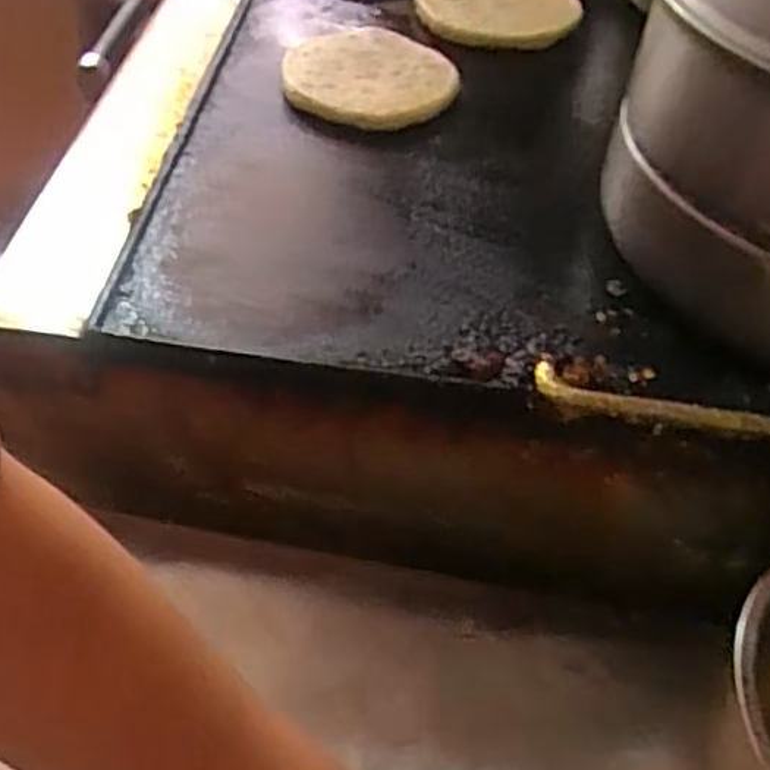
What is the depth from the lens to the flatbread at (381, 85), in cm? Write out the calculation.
Edges: (282, 60), (456, 98)
True size across the line of sight: about 11.9 cm
Apparent size = sqrt((456 - 282)^2 + (98 - 60)^2) = 178 px
Focal length: about 890 px
Distance from the camera = focal length * true size / apparent size = 890 * 11.9 / 178 = 59.5 cm
